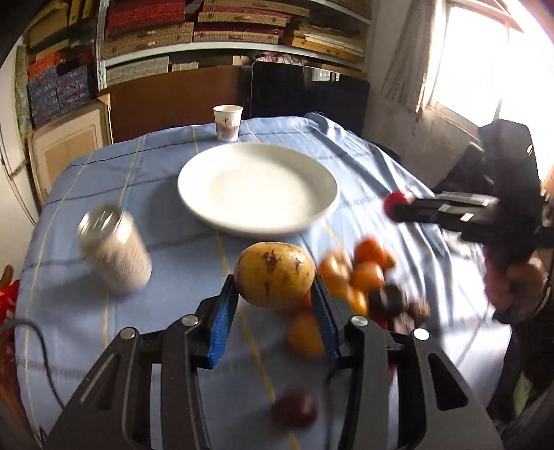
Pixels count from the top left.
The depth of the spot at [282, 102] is 1190 millimeters.
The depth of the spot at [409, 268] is 273 millimeters.
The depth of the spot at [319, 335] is 168 millimeters.
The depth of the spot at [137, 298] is 195 millimeters.
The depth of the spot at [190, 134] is 508 millimeters.
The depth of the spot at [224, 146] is 395 millimeters.
